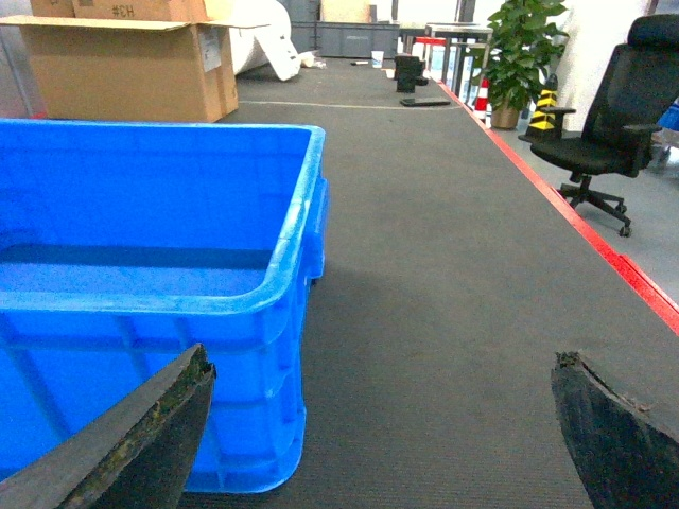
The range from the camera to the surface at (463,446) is 32.1 cm.
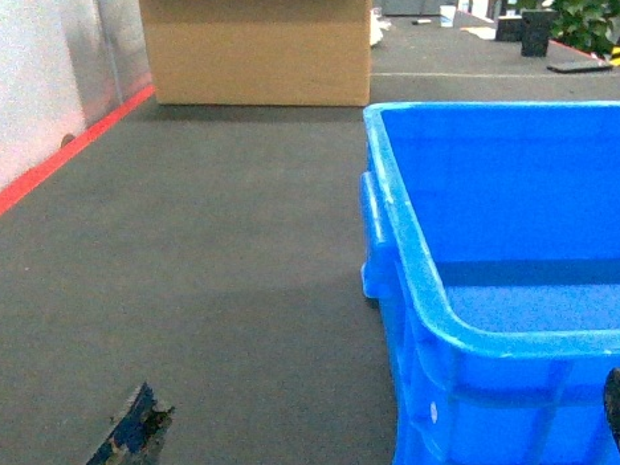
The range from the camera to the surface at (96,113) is 113.6 cm.
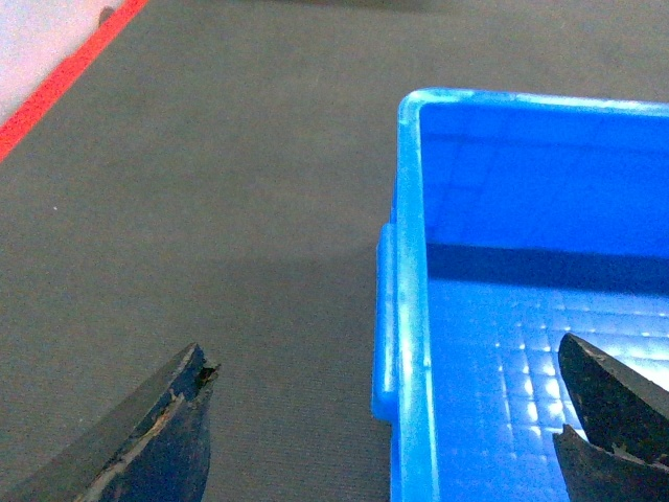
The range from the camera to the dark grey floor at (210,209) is 47.3 cm.
